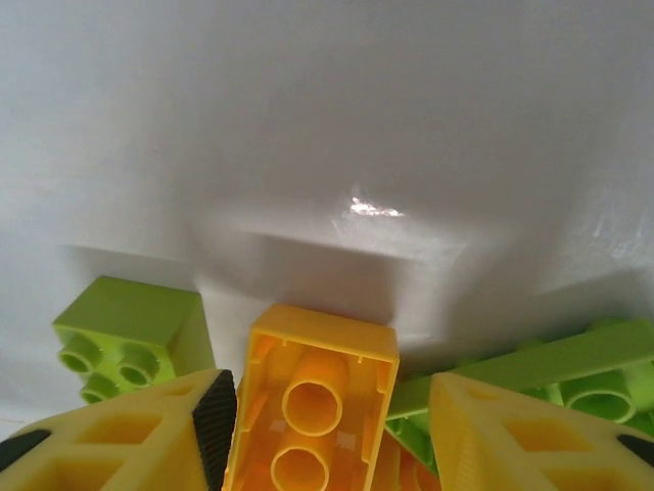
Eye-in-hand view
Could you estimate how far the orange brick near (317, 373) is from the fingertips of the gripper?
0.4 inches
